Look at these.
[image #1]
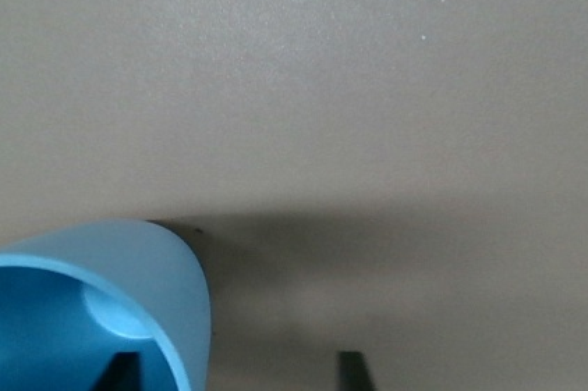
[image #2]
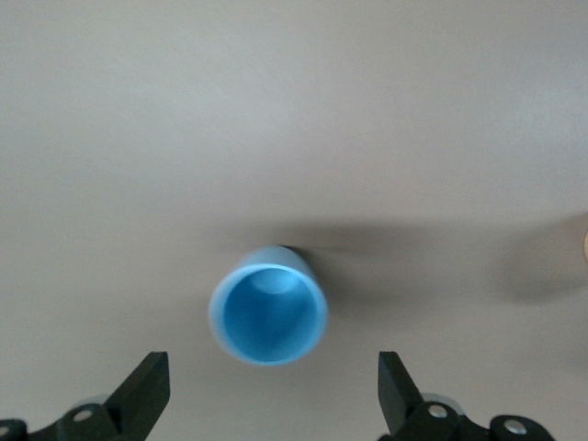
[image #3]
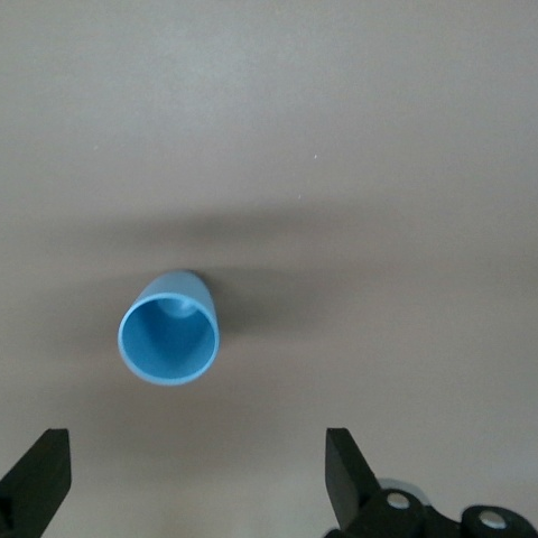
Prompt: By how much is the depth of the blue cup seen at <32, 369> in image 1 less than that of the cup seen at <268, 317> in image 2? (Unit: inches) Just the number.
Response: 6.0

